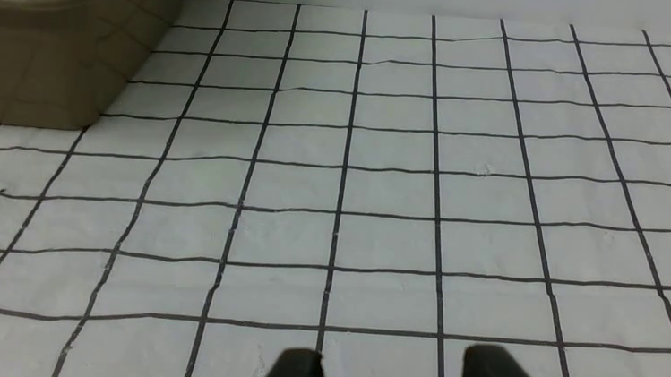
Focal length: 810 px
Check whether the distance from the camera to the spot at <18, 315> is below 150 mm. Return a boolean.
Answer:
False
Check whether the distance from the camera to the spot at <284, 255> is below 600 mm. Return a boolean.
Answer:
True
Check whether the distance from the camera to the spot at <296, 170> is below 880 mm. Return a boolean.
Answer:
True
